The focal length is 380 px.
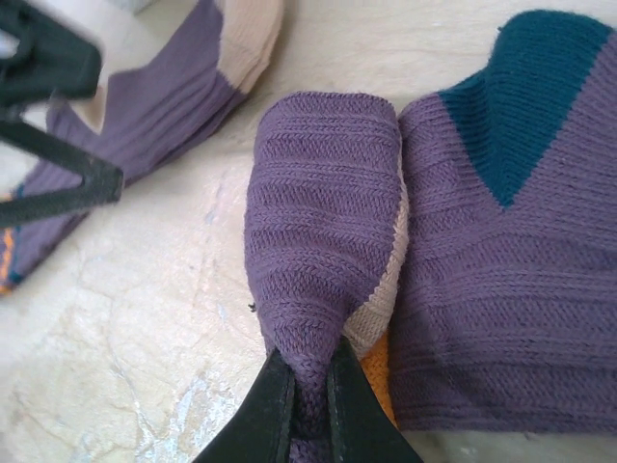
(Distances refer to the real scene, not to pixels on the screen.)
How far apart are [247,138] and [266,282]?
10.3 centimetres

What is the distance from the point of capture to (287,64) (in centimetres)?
16.9

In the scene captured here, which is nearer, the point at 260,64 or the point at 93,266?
the point at 260,64

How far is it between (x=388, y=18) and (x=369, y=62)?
0.018 meters

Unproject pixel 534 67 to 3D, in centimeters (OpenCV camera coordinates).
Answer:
(5.6, -4.0, 9.3)

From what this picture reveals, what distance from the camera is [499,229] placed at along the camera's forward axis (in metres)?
0.091

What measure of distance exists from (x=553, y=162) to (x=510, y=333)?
0.041 metres

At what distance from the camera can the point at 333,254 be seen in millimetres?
86

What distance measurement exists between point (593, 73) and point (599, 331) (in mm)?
57

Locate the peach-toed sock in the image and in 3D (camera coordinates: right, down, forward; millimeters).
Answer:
(183, 95), at (-62, -67, 191)

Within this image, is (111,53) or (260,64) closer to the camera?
(260,64)

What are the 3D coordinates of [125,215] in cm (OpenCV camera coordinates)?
(-10.3, -0.8, 21.6)

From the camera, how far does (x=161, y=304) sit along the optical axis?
0.173m

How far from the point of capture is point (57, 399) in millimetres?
202

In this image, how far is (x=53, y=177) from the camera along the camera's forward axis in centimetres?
27.4

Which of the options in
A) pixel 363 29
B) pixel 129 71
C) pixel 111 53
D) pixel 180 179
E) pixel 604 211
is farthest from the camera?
pixel 111 53

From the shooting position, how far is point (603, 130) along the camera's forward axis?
0.083 m

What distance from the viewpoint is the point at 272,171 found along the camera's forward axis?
0.311 ft
